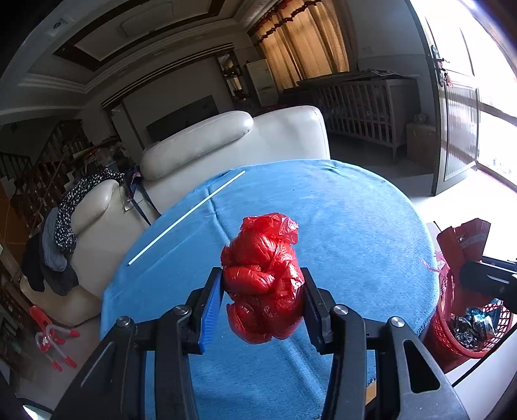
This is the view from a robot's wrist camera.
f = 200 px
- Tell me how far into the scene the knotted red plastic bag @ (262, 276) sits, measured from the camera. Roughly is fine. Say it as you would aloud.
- Four inches
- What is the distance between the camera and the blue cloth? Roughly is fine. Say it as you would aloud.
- Thirteen inches
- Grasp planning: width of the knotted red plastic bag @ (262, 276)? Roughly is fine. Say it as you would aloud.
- Two inches
